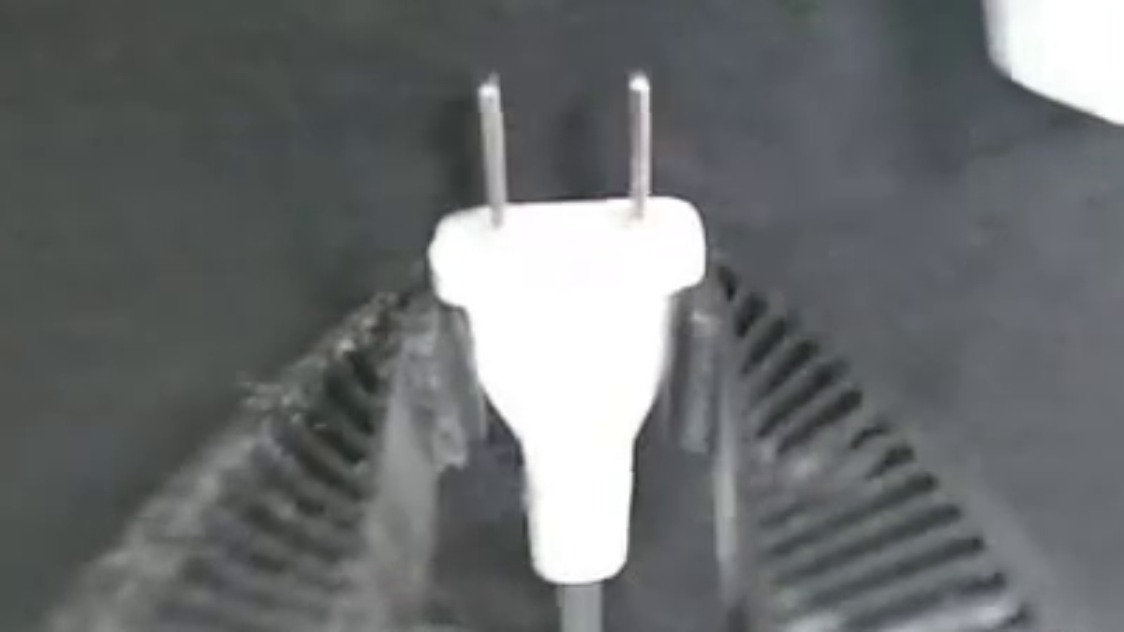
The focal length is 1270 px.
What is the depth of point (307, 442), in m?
0.099
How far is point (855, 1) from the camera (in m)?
0.124
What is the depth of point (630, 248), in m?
0.114
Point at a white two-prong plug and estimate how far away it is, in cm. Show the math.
Position in the image: (569, 285)
Opposite edges: (435, 285), (666, 347)
Apparent size = sqrt((666 - 435)**2 + (347 - 285)**2) = 239 px
Real size ~ 2.2 cm
Distance = focal length * real size / apparent size = 1270 * 2.2 / 239 = 11.7 cm
